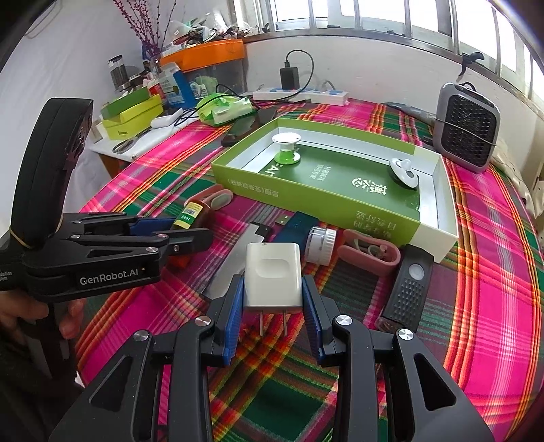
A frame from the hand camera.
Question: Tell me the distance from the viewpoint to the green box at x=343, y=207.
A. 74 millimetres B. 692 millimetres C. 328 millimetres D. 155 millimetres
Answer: D. 155 millimetres

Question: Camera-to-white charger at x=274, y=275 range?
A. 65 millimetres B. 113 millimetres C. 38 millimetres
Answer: B. 113 millimetres

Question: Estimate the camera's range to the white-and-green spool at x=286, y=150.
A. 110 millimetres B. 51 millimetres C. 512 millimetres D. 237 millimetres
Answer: D. 237 millimetres

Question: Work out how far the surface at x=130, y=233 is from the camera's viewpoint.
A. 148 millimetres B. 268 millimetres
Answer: A. 148 millimetres

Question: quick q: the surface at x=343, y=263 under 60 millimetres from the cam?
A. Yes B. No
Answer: B. No

